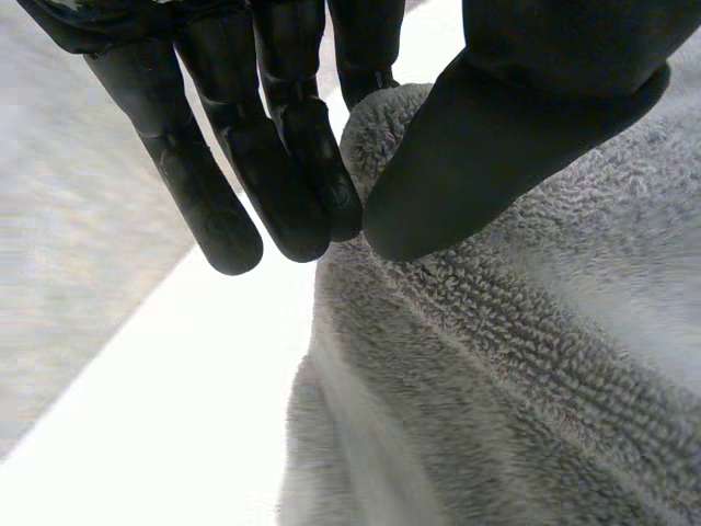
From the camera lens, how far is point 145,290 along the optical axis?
661mm

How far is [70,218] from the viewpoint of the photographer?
0.59m

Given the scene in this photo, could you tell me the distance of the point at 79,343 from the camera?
0.61m

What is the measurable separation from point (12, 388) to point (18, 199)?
0.824ft

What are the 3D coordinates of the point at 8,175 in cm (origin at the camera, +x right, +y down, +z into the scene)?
(-44.0, -11.6, 54.5)

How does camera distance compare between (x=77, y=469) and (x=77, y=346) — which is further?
(x=77, y=346)

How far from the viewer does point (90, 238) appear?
60.8 cm

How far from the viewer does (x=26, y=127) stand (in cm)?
55.1

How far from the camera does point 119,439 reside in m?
0.41

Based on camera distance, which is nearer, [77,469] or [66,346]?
[77,469]

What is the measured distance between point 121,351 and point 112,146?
0.29m

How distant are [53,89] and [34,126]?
56mm

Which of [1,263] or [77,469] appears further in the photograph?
[1,263]

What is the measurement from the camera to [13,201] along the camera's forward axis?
551 millimetres

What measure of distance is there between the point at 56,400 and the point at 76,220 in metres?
0.26

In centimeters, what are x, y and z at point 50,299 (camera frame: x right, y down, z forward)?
(-41.4, 4.6, 58.7)

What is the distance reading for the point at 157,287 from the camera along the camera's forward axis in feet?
2.19

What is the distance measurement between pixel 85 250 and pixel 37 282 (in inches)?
2.80

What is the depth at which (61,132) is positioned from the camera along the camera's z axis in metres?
0.57

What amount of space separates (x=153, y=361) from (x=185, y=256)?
0.24m

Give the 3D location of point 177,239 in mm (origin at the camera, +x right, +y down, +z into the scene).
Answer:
(-276, -43, 682)
